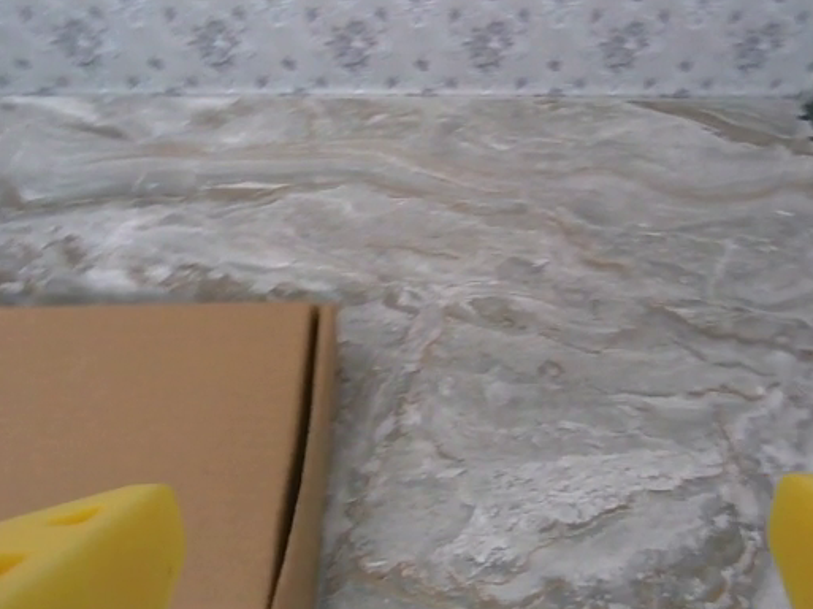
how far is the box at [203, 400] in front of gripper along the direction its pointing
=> About 17.3cm
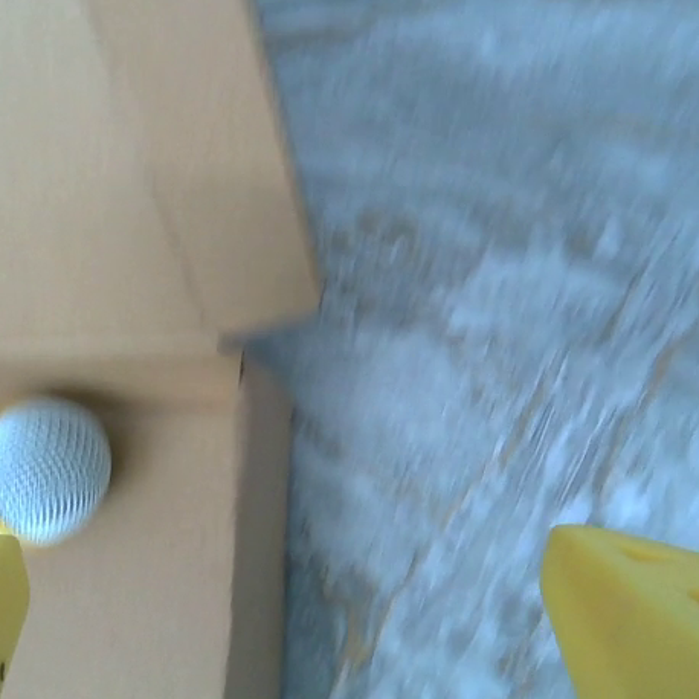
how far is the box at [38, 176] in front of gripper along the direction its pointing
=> About 9.5cm
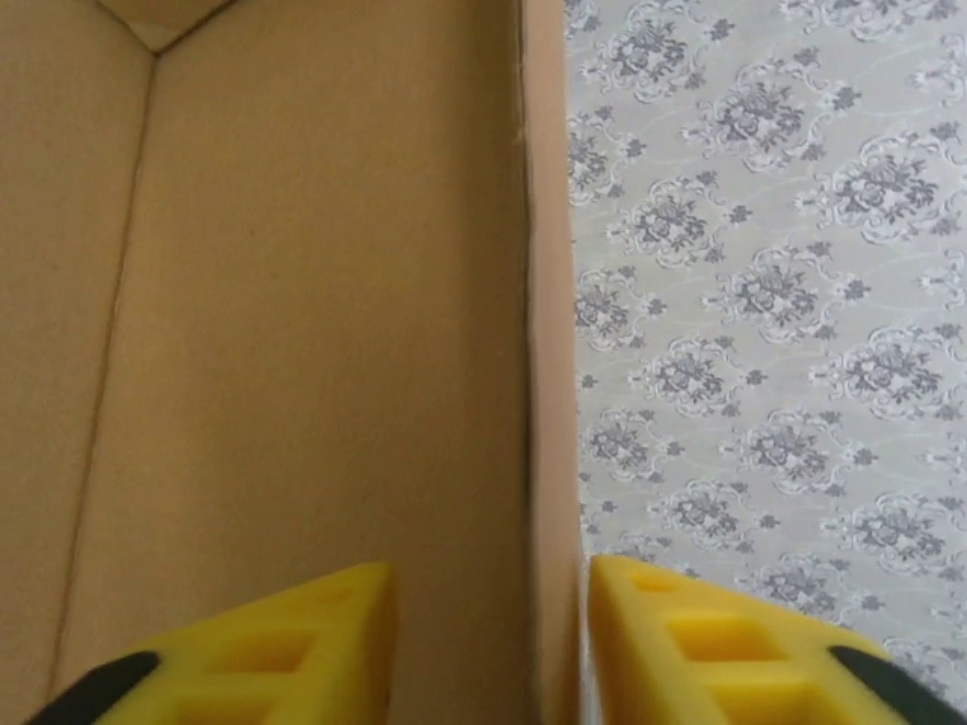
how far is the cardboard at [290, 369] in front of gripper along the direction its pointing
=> About 6.4cm
